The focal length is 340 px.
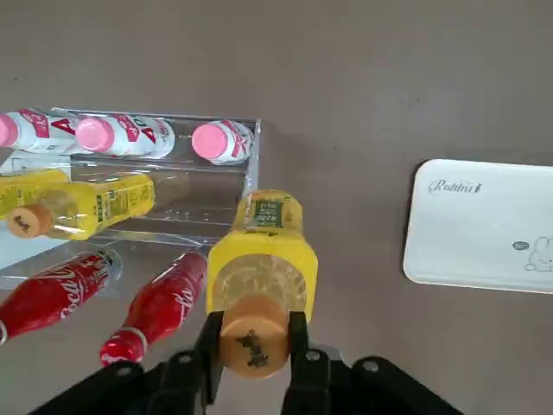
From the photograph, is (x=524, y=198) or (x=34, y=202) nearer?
(x=34, y=202)

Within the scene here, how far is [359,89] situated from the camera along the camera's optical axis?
55.3 cm

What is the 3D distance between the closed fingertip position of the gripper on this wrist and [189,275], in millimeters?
229

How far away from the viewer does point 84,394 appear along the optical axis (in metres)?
0.092

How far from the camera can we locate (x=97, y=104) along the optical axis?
58.1 cm

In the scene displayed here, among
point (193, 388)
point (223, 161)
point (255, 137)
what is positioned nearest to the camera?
point (193, 388)

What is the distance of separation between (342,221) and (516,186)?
298 millimetres

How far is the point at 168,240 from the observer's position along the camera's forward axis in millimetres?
418

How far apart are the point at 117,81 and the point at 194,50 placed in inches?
5.77

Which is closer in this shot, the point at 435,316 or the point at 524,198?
the point at 524,198

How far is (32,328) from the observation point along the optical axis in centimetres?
29.5

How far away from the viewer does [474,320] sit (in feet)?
2.004

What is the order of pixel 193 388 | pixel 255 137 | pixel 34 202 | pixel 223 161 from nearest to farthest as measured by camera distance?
pixel 193 388, pixel 34 202, pixel 223 161, pixel 255 137

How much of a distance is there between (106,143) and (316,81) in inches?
13.36

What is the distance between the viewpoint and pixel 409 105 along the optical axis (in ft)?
1.813

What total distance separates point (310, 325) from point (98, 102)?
1.825 feet

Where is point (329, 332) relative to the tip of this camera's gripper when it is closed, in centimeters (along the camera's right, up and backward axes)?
(10.7, -17.9, -47.6)

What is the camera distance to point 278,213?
9.14 inches

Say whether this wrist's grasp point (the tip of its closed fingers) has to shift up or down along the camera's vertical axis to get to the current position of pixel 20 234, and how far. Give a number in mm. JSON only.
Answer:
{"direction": "up", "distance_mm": 32}

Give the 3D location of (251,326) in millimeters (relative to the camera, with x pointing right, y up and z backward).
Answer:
(-10, -45, -129)

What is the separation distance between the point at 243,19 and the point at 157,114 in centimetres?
21.3

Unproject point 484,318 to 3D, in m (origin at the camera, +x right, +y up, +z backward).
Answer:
(0.380, -0.201, -0.609)

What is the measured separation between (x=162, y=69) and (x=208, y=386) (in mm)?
566

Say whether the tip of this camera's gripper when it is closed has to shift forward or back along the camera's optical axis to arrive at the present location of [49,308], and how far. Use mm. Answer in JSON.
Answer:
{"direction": "forward", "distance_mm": 150}

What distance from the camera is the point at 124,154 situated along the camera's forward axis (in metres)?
0.442

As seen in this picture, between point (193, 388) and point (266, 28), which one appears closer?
point (193, 388)

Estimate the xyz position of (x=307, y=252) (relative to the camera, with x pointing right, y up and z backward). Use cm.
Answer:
(1.6, -2.3, -18.2)
